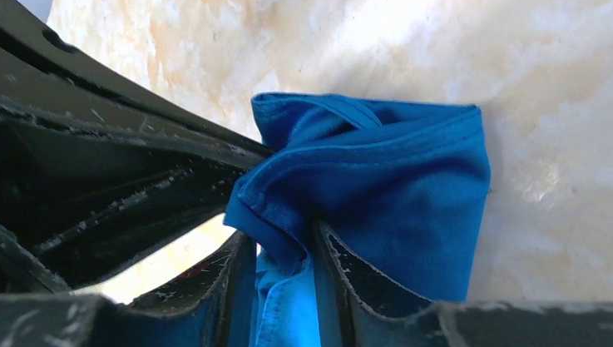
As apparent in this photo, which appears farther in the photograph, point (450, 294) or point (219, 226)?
point (219, 226)

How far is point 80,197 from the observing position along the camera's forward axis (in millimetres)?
103

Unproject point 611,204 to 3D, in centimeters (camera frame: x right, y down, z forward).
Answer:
(8.1, 0.8, 9.7)

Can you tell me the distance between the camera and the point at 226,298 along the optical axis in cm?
8.0

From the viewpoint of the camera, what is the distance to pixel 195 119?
0.373 ft

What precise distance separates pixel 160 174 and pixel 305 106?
55 millimetres

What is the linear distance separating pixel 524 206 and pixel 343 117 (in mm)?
62

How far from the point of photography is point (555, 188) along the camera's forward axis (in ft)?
0.34

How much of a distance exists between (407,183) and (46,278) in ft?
0.38

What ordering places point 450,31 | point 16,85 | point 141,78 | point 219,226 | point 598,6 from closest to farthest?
point 16,85
point 598,6
point 450,31
point 219,226
point 141,78

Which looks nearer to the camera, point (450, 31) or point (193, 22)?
point (450, 31)

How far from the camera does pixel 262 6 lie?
17.7 cm

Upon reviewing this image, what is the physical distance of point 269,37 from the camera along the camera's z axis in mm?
174

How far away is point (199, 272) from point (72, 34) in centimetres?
35.0

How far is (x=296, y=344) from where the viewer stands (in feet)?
0.52

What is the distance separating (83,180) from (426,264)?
10.9cm

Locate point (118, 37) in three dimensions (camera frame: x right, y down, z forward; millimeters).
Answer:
(-146, -105, 274)

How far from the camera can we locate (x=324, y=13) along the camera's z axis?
154mm

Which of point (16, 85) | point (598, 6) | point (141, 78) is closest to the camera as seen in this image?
point (16, 85)

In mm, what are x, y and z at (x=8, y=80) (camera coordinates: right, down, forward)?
(-64, -20, 75)

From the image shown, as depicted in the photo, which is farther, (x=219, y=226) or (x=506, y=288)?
(x=219, y=226)

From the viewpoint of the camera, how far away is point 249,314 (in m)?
0.12

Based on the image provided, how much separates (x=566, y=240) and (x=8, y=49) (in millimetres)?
155
